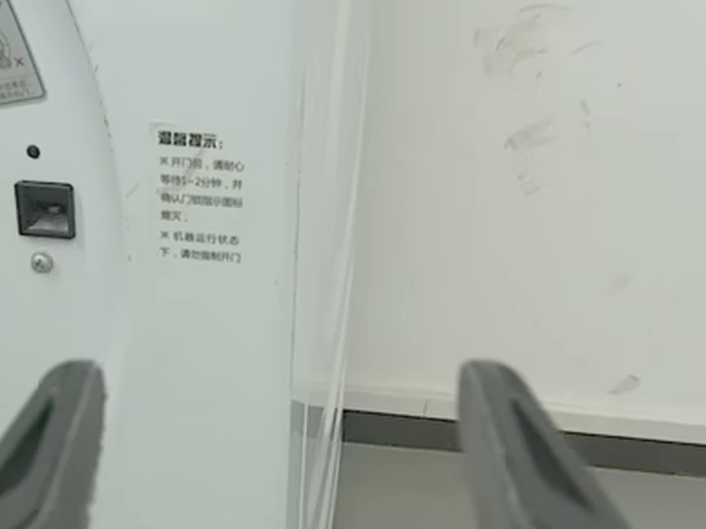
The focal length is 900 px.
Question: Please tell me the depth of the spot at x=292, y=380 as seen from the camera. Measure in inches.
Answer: I'd say 13.4 in.

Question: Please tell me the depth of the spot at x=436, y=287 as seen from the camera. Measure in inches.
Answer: I'd say 38.1 in.

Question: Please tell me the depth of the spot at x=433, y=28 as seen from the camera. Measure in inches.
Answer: I'd say 34.2 in.

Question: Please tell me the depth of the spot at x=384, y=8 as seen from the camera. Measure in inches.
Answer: I'd say 33.1 in.

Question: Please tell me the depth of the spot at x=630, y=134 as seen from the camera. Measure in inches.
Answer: I'd say 35.0 in.

